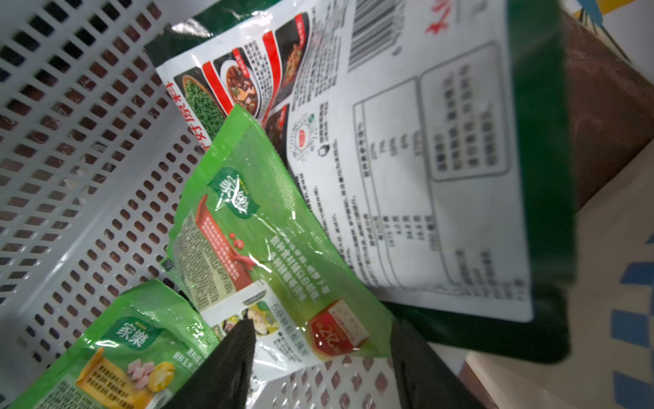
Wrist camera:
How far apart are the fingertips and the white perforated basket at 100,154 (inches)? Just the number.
7.9
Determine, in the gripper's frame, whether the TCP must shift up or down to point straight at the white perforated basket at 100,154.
up
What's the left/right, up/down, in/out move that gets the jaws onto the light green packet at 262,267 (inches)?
1.1 left, 0.5 up and 0.8 forward
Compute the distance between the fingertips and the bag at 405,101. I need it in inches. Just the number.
3.4
